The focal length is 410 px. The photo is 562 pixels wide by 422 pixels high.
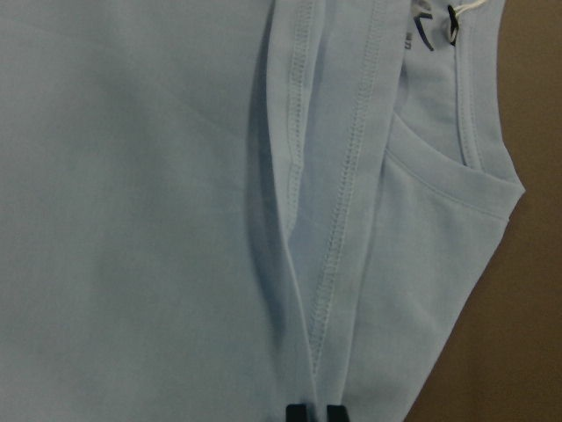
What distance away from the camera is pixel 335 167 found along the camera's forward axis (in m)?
0.194

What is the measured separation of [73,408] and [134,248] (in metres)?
0.066

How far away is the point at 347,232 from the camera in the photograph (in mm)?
187

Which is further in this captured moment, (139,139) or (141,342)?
(139,139)

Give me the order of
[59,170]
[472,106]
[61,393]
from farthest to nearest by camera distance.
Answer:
[472,106] → [59,170] → [61,393]

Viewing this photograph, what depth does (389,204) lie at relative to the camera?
0.193 meters

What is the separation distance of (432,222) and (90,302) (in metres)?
0.156

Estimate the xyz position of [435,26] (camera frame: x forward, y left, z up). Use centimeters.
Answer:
(22.0, -8.3, 9.9)

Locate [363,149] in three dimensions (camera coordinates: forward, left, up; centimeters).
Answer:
(19.8, -3.9, 2.9)

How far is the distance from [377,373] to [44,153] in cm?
17.5

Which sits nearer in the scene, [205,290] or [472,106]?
[205,290]

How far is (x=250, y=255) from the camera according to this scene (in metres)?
0.180

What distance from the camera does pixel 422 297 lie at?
18.4 cm

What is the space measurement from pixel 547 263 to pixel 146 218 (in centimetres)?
19.0

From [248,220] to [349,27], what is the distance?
0.115 meters

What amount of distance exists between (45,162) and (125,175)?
0.035 metres

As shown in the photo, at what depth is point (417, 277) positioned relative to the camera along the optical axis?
0.610ft

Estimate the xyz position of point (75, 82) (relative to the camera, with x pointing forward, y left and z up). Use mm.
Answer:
(190, 97, 60)

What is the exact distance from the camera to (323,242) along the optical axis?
185 millimetres

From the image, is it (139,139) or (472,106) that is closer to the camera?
(139,139)

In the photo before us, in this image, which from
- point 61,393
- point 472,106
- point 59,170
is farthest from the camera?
point 472,106

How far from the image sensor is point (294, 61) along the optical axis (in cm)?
20.3

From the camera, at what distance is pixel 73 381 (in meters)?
0.161
